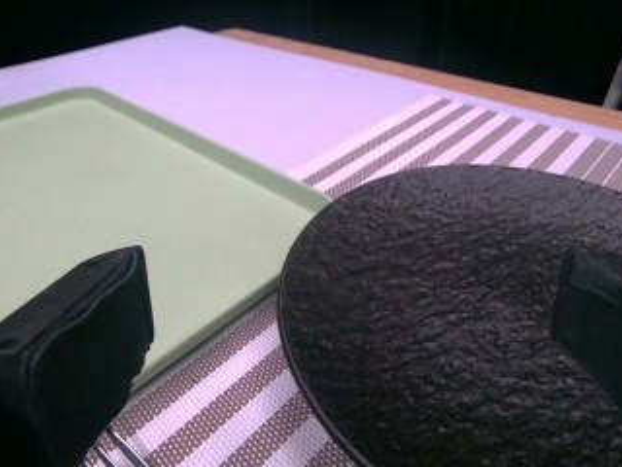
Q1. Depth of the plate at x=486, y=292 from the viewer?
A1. 20.1 centimetres

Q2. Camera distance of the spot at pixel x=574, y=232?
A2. 22.7 centimetres

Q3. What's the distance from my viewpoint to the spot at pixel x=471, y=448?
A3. 13.9 centimetres

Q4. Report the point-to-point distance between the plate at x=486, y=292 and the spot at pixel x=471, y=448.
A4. 8.2 centimetres

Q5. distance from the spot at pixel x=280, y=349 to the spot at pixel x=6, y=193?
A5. 24.5 centimetres

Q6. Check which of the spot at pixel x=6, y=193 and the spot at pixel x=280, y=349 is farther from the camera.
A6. The spot at pixel x=6, y=193

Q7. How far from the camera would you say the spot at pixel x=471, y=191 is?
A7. 25.2 centimetres

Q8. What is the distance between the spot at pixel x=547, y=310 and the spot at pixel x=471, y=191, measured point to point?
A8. 8.7 centimetres

